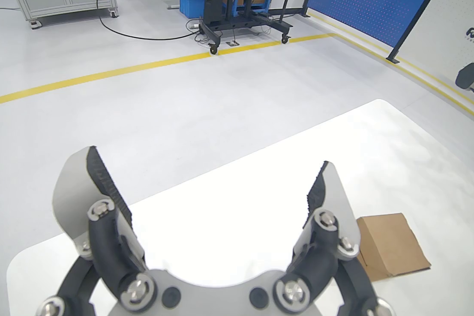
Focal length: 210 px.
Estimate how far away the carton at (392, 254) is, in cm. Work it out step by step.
True span ≈ 8.3 cm
Edge pixels: (384, 215), (397, 276)
Span in pixels = √((397 - 384)² + (276 - 215)²) = 62 px
Depth = focal length × true span / span in pixels = 210 × 8.3 / 62 = 28.1 cm
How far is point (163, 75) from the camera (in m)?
1.719
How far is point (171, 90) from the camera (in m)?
1.592
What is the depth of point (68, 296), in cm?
6.9
